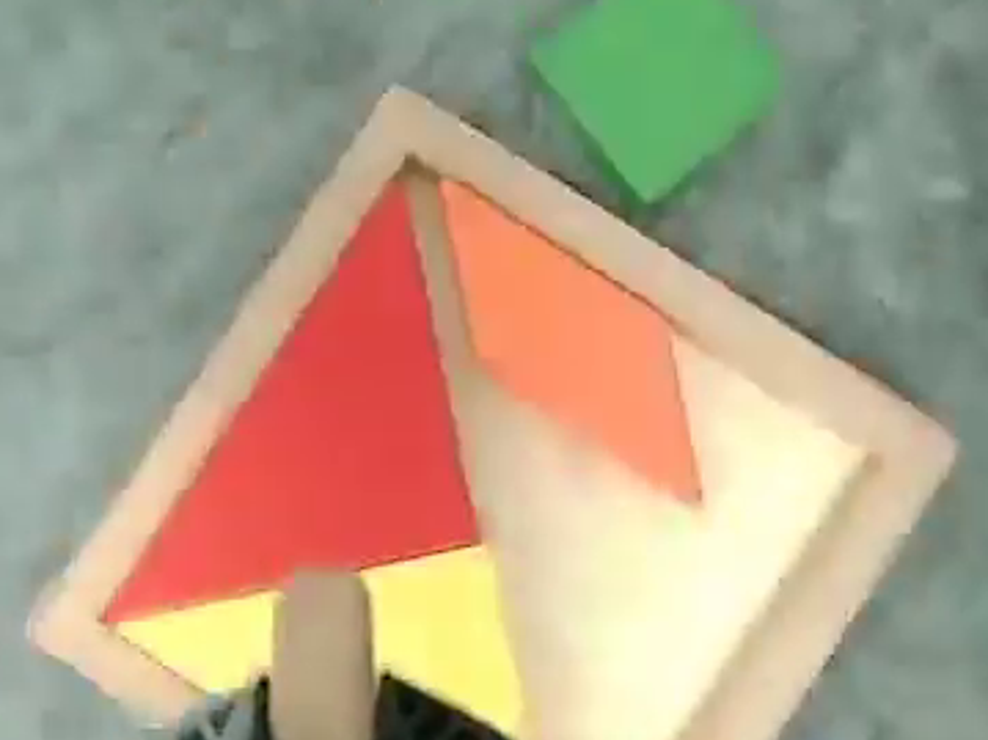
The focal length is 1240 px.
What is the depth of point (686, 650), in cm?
22.9
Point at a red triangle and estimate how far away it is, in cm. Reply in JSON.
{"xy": [331, 441], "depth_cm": 23.0}
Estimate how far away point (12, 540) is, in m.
0.238
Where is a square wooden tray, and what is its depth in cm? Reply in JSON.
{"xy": [829, 631], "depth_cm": 22.2}
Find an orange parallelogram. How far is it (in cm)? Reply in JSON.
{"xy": [571, 334], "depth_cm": 22.9}
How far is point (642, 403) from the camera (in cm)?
22.8
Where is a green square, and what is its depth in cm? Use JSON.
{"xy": [661, 67], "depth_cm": 23.0}
